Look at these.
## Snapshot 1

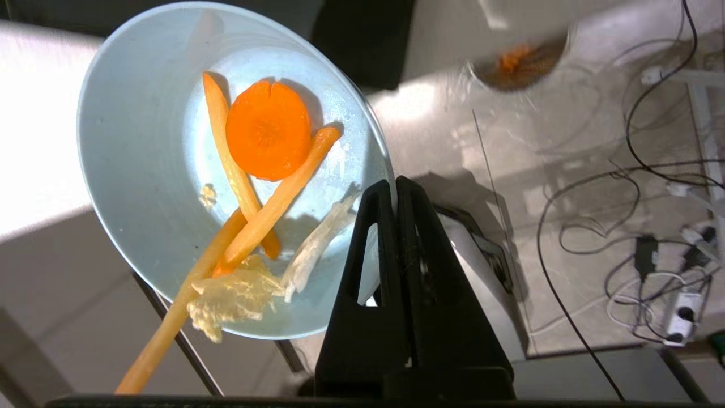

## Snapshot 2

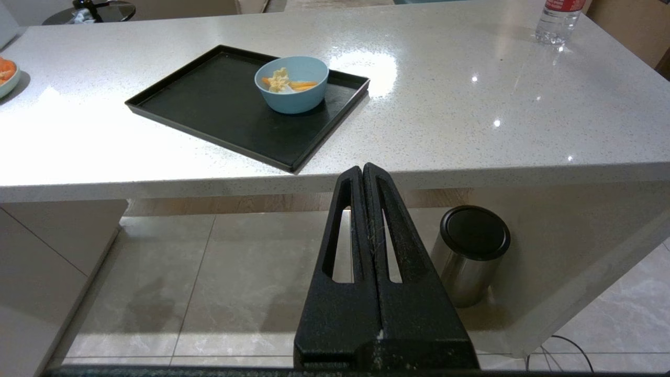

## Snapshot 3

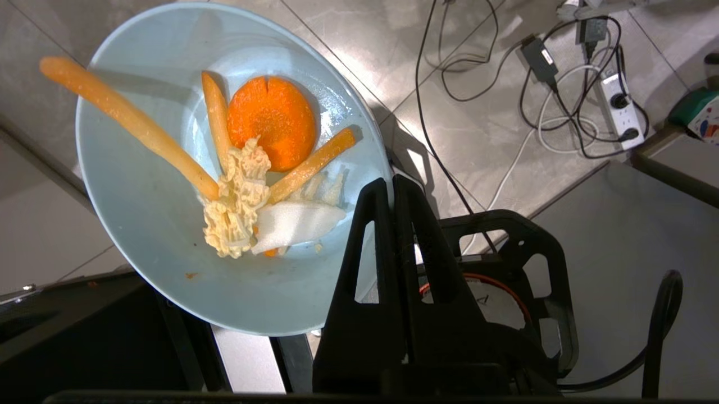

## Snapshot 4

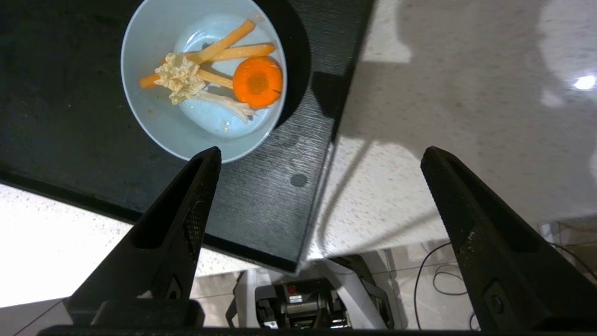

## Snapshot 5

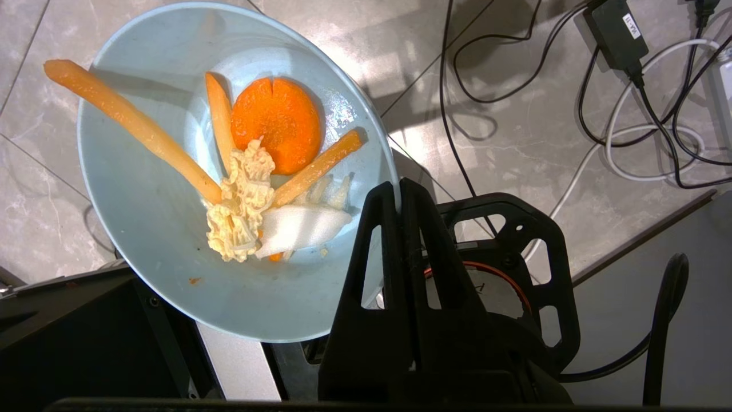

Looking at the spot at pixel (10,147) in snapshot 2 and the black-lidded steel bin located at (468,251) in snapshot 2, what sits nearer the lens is the spot at pixel (10,147) in snapshot 2.
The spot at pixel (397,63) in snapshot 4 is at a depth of 22.3 cm.
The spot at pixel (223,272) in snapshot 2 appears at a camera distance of 130.3 cm.
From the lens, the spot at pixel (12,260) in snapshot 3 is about 97.6 cm away.
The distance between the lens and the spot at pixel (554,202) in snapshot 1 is 112.4 cm.
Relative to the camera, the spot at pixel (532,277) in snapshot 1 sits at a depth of 124.5 cm.
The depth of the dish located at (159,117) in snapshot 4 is 22.9 cm.
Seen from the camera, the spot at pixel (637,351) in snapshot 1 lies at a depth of 125.7 cm.
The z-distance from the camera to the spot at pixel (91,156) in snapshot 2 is 49.1 cm.
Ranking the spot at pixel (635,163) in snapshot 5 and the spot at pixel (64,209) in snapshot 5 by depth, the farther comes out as the spot at pixel (64,209) in snapshot 5.
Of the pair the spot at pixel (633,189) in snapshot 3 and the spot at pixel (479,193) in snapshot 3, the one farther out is the spot at pixel (479,193) in snapshot 3.
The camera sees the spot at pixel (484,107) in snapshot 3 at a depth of 104.7 cm.
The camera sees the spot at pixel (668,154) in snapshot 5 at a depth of 67.7 cm.
